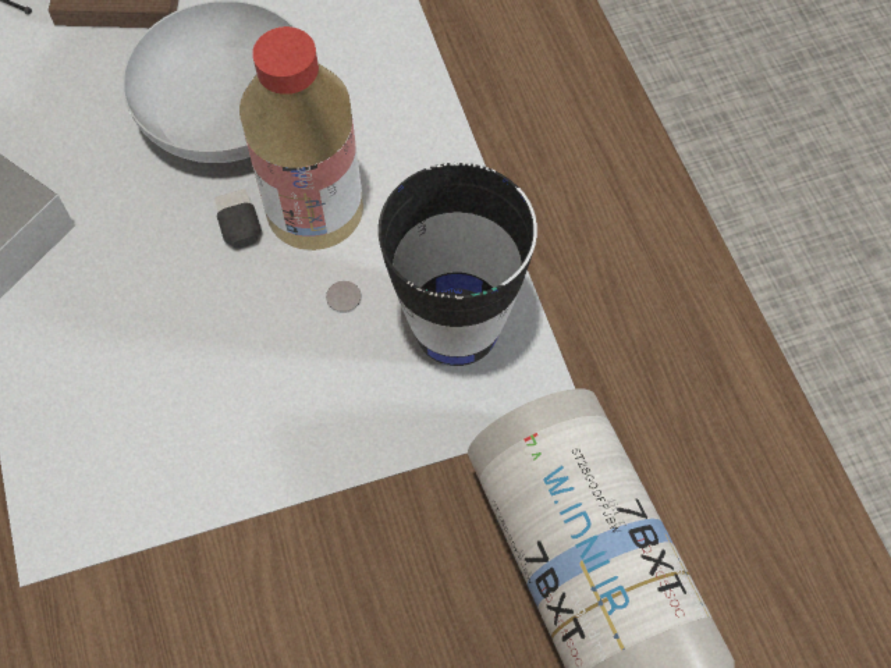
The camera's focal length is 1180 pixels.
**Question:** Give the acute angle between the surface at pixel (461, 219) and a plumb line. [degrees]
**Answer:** 8°

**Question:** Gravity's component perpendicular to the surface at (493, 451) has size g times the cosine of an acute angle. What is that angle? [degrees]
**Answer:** 52°

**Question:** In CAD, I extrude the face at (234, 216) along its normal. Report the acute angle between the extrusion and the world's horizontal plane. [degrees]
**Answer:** 89°

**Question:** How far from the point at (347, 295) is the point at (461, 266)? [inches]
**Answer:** 2.6 inches

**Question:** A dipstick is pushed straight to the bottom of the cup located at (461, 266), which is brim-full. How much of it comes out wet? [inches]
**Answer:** 3.9 inches

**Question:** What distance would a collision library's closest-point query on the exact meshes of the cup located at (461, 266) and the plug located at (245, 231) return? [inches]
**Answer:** 3.9 inches

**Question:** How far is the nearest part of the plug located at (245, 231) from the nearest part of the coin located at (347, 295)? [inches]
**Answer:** 2.0 inches

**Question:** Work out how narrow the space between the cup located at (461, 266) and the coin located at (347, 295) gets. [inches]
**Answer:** 1.3 inches

